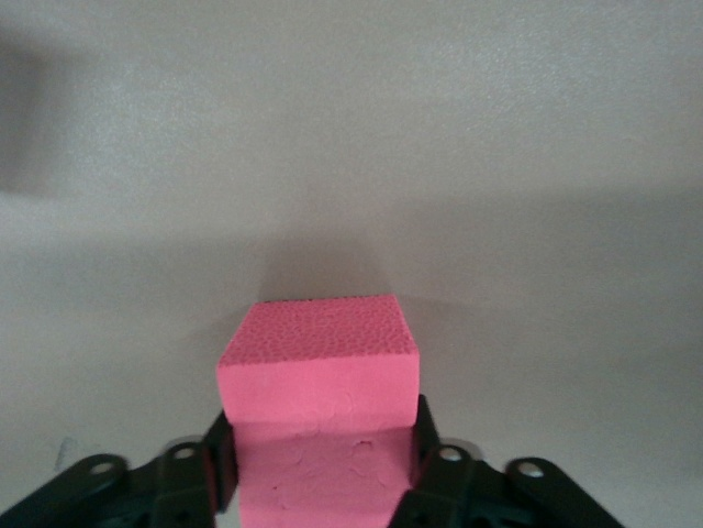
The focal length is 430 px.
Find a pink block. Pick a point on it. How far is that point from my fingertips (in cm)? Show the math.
Where the fingertips would meet: pixel (328, 429), depth ≈ 16.4 cm
Pink block: pixel (319, 376), depth ≈ 12.7 cm
Forward = object depth - fingertip depth = 12.7 - 16.4 = -3.7 cm
Right of the fingertips ≈ 0.0 cm
Down from the fingertips ≈ -3.0 cm
Distance = √(forward² + right² + down²) = √((-3.7)² + 0.0² + (-3.0)²) = 4.8 cm
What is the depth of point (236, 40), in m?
0.156
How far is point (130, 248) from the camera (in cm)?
17.5
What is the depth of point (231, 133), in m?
0.164
